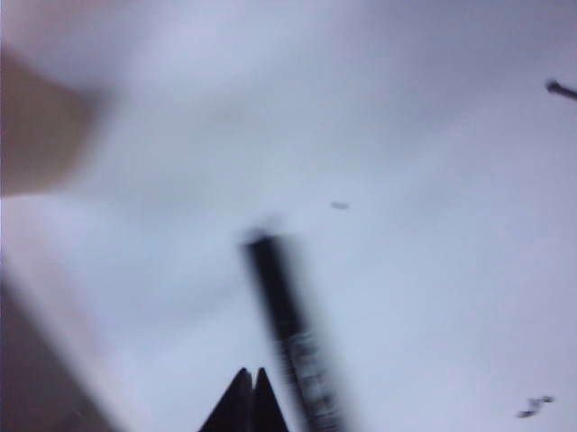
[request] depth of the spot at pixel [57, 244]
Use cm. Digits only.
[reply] 20.6
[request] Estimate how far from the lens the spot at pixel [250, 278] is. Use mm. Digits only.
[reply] 200
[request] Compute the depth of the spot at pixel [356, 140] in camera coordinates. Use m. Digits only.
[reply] 0.199
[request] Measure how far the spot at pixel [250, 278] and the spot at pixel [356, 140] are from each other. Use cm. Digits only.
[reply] 8.5
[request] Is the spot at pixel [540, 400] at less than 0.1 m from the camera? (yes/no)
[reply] No.
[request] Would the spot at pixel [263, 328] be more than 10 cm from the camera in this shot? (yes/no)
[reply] Yes.
